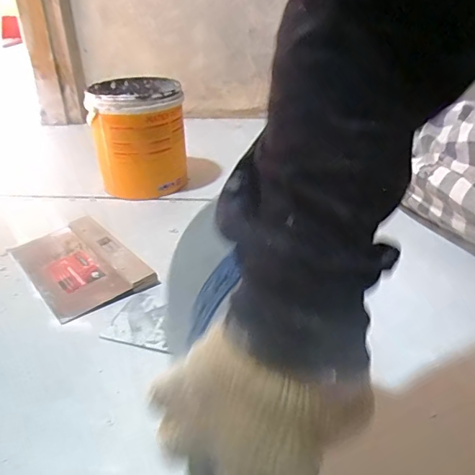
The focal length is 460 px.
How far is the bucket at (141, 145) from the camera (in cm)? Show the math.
Edges: (136, 76), (136, 200)
Actual size ≈ 21.2 cm
Apparent size = 200 - 76 = 124 px
Distance from the camera = focal length · actual size / apparent size = 460 · 21.2 / 124 = 78.6 cm
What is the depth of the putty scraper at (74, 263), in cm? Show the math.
Edges: (9, 250), (157, 282)
Actual size ≈ 19.3 cm
Apparent size = √((157 - 9)² + (282 - 250)²) = 151 px
Distance from the camera = focal length · actual size / apparent size = 460 · 19.3 / 151 = 58.8 cm
